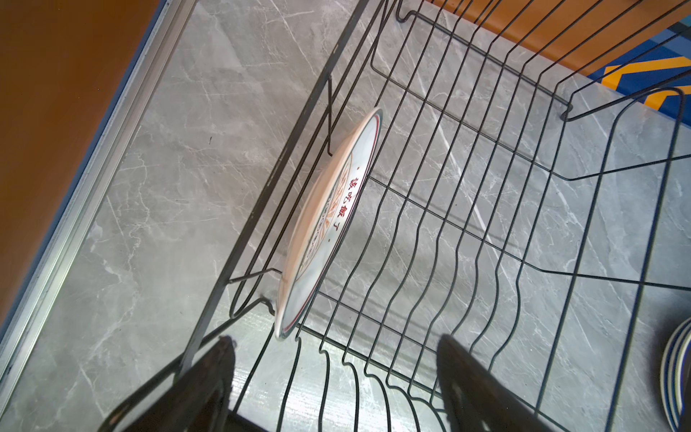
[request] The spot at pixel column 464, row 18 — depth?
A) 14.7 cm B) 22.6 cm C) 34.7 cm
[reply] C
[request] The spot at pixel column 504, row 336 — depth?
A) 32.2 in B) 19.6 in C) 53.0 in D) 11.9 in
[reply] D
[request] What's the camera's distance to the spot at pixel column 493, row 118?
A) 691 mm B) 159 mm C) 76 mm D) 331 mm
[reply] D
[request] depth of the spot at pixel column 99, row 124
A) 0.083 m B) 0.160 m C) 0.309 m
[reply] C
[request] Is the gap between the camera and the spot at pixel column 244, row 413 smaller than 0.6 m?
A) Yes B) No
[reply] A
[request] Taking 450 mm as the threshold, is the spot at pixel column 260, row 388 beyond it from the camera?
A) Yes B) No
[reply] B
